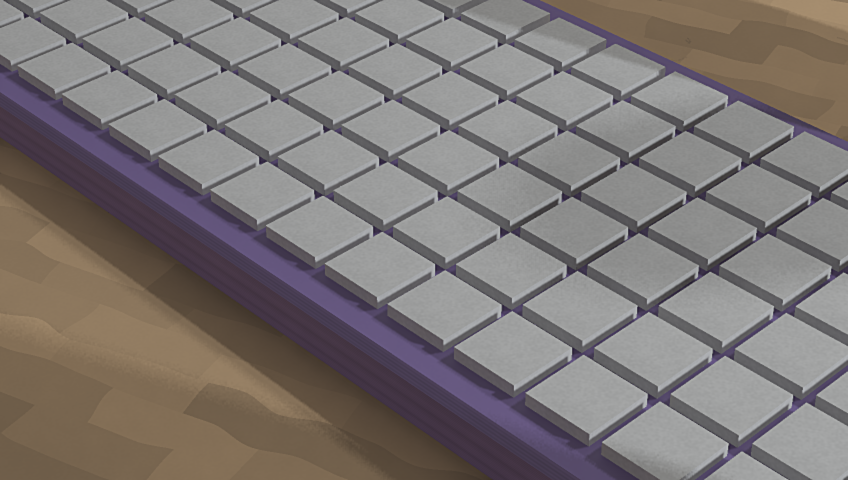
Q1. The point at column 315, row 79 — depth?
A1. 429 millimeters

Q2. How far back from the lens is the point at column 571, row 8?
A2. 489 millimeters

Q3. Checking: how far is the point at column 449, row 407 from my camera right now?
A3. 336 millimeters

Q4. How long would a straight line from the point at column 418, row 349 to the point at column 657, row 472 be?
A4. 57 millimeters

